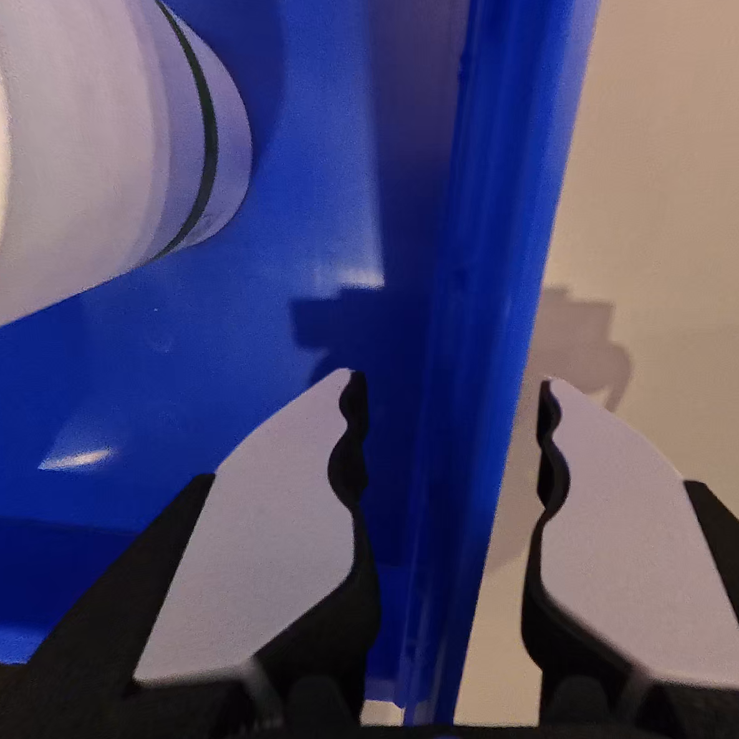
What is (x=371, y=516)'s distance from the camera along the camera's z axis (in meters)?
0.198

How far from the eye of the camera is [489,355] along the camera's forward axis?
7.6 centimetres

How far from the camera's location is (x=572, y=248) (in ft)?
0.516

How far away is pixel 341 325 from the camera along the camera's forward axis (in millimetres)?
176

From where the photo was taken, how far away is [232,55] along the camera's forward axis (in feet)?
0.516

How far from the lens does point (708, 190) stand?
0.145 meters

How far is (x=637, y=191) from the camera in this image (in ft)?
0.488

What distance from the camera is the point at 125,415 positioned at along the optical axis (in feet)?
0.658

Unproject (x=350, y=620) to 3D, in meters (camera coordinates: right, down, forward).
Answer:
(-0.002, 0.035, 0.068)

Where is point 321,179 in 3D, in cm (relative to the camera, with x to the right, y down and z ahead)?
(-1.2, -5.6, 16.3)

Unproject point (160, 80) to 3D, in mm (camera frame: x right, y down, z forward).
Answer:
(-36, -52, 106)

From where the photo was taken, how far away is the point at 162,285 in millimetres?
182
